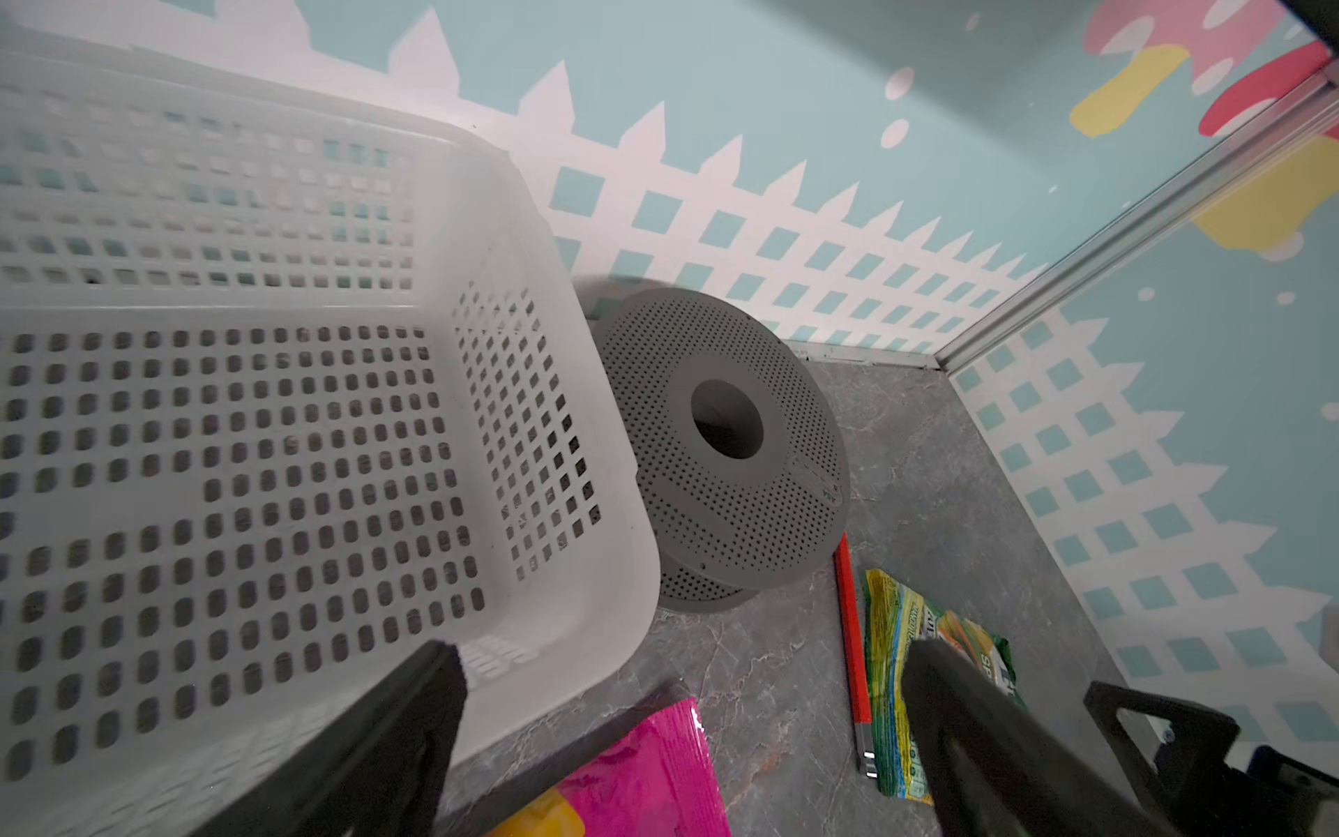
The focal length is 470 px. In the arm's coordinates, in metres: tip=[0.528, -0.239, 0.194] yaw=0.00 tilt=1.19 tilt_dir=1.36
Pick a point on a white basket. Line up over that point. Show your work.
White basket: pixel (318, 466)
Going straight down, the gripper lands at: (505, 745)
Gap right in the image: about -0.119 m
Gap up in the image: about 0.107 m
Image right, in the arm's axes = (cos(yaw), sin(yaw)) = (cos(0.00), sin(0.00)) = (1.000, 0.000)
Image up, in the arm's axes = (-sin(yaw), cos(yaw)) = (0.000, 1.000)
Move = gap right * image right + gap up * image up = -0.119 * (1.000, 0.000) + 0.107 * (0.000, 1.000) = (-0.119, 0.107) m
Target = tip + move = (0.528, -0.239) + (-0.119, 0.107) = (0.409, -0.132) m
Distance to move = sqrt((-0.119)^2 + 0.107^2) = 0.160 m
Lined up before the move (within 0.02 m)? 0.160 >= 0.02, so no
